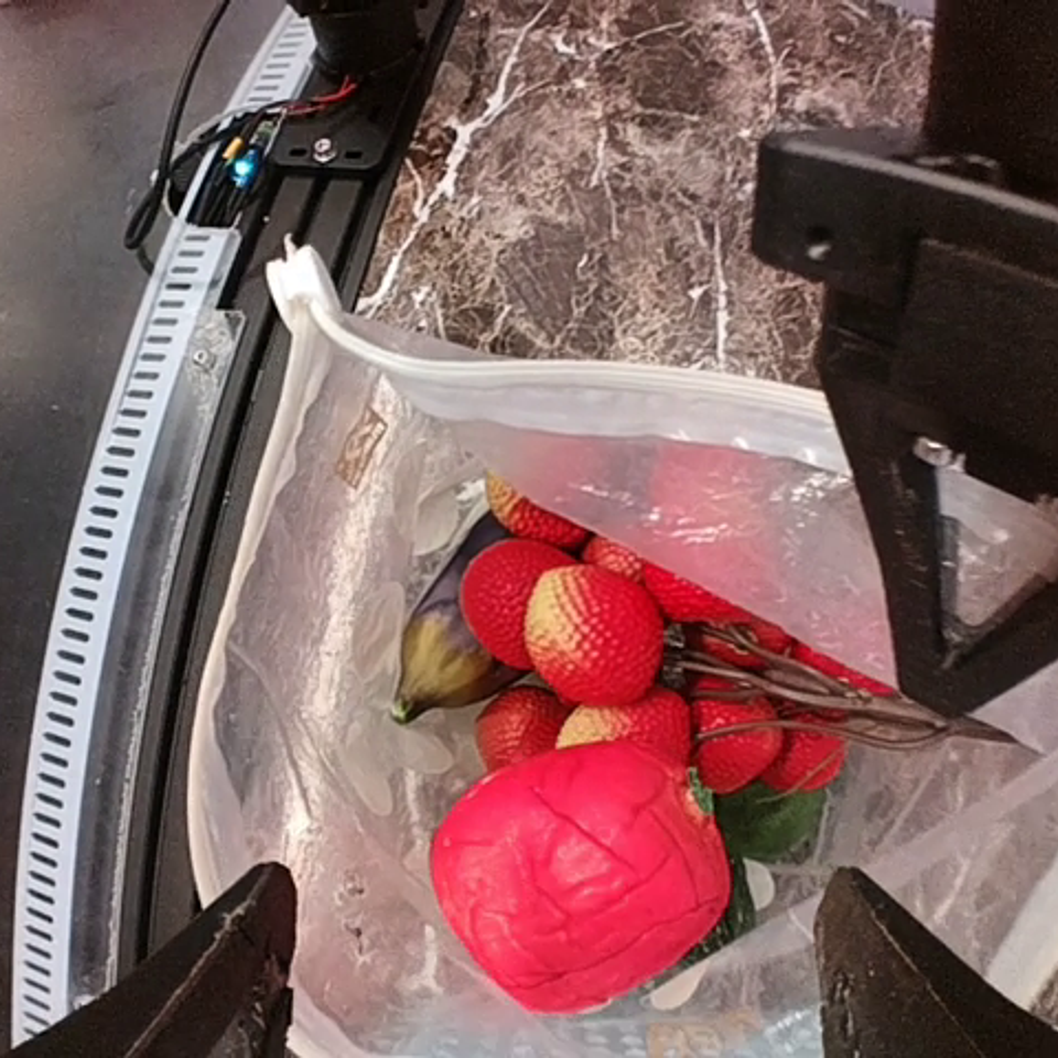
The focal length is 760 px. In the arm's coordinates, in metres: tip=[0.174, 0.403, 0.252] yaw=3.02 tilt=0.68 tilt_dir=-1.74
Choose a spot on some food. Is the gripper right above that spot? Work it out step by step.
Food: pixel (583, 876)
Where the gripper would land: (547, 842)
Error right in the image ≈ 0.008 m
Error up in the image ≈ -0.007 m
Image right, in the arm's axes = (cos(yaw), sin(yaw)) = (cos(3.02), sin(3.02)) = (-0.993, 0.121)
Image up, in the arm's axes = (-sin(yaw), cos(yaw)) = (-0.121, -0.993)
Move = error right × image right + error up × image up = 0.008 × (-0.993, 0.121) + (-0.007) × (-0.121, -0.993) = (-0.007, 0.008) m
New position = tip + move = (0.174, 0.403) + (-0.007, 0.008) = (0.167, 0.411) m
Distance to move = √((-0.007)² + 0.008²) = 0.011 m
Lined up (within 0.02 m)? 0.011 < 0.02, so yes
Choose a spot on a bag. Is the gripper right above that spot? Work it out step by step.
Bag: pixel (710, 472)
Where the gripper would land: (547, 842)
Error right in the image ≈ 0.028 m
Error up in the image ≈ 0.069 m
Image right, in the arm's axes = (cos(yaw), sin(yaw)) = (cos(3.02), sin(3.02)) = (-0.993, 0.121)
Image up, in the arm's axes = (-sin(yaw), cos(yaw)) = (-0.121, -0.993)
Move = error right × image right + error up × image up = 0.028 × (-0.993, 0.121) + 0.069 × (-0.121, -0.993) = (-0.036, -0.065) m
New position = tip + move = (0.174, 0.403) + (-0.036, -0.065) = (0.138, 0.338) m
Distance to move = √((-0.036)² + (-0.065)²) = 0.074 m
Lined up (within 0.02 m)? 0.074 ≥ 0.02, so no
